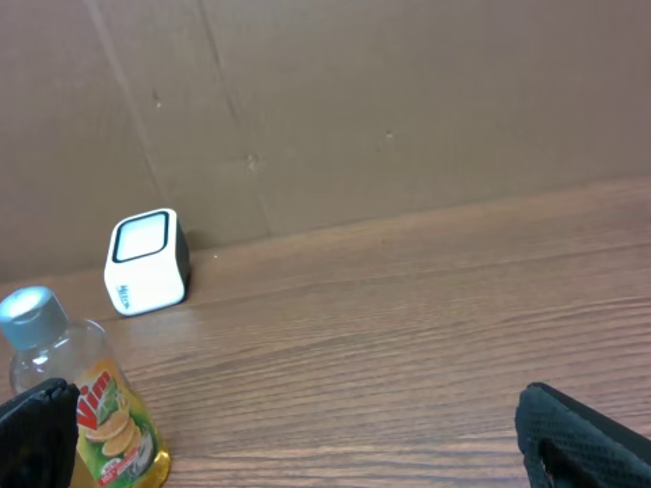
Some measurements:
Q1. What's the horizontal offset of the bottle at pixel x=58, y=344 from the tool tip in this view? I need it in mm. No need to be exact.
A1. 146 left

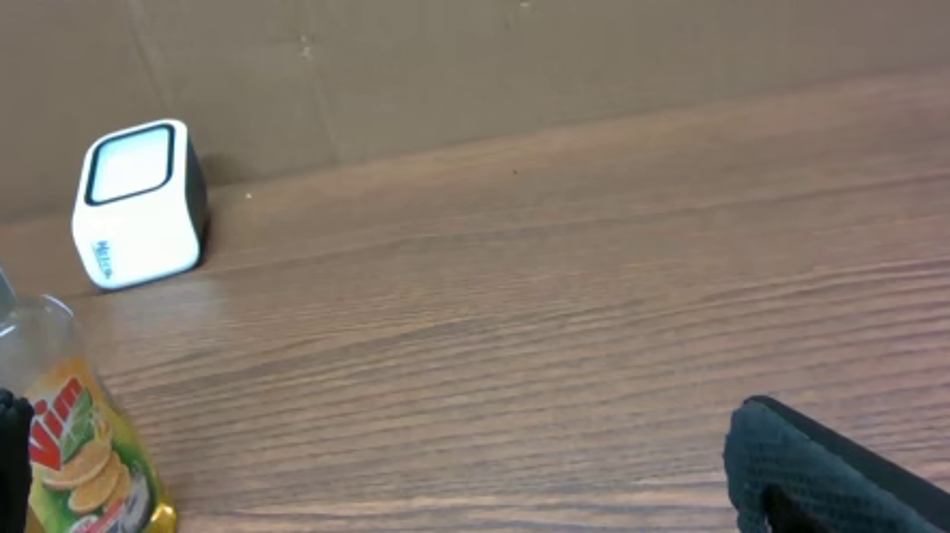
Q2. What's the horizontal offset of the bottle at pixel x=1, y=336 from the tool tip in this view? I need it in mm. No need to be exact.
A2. 146 left

